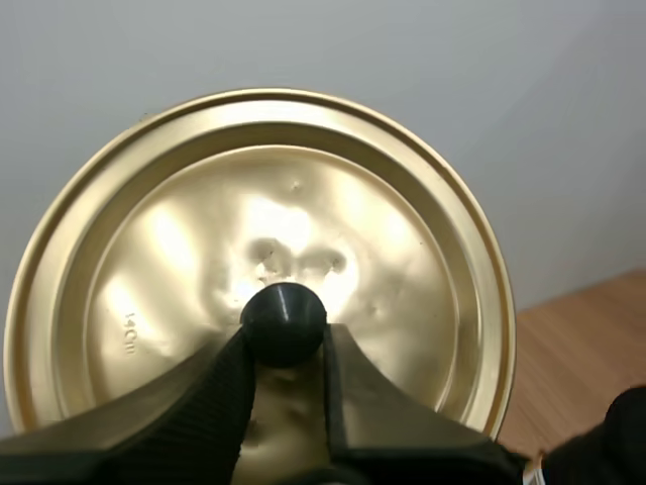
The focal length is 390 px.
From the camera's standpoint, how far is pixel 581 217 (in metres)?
0.615

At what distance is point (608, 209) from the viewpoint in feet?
2.045

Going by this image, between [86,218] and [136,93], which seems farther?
[136,93]

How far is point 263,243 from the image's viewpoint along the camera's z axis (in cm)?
14.6

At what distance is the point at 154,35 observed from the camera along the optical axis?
1.069 ft

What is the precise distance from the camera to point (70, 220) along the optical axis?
0.132 meters

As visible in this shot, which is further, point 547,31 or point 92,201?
point 547,31

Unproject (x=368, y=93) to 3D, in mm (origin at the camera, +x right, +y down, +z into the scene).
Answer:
(41, -156, 411)

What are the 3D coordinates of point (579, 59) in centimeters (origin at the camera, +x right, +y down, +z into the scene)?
(30.2, -22.1, 47.0)

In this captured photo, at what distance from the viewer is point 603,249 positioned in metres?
0.667

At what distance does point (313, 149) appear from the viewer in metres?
0.158

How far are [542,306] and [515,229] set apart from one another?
0.183 m

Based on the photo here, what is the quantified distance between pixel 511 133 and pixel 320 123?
1.397 ft

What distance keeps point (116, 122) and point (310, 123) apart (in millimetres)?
276

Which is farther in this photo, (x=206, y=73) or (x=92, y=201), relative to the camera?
(x=206, y=73)

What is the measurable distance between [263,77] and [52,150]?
0.654 feet

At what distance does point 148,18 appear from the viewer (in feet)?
1.044
